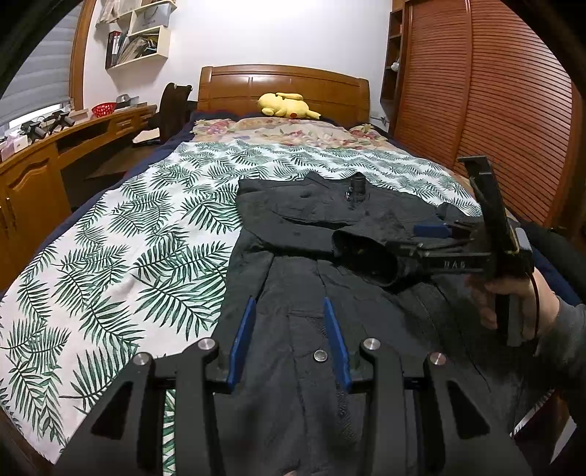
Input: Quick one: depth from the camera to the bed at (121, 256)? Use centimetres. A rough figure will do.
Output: 30 cm.
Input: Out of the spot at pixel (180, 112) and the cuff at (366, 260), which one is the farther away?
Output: The spot at pixel (180, 112).
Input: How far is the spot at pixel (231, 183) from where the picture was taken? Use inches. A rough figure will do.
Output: 20 in.
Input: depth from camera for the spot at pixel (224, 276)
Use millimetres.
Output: 294 mm.
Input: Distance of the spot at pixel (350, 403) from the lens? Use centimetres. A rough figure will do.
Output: 15 cm.
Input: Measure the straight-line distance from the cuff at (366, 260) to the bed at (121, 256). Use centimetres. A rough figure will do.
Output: 39 cm.
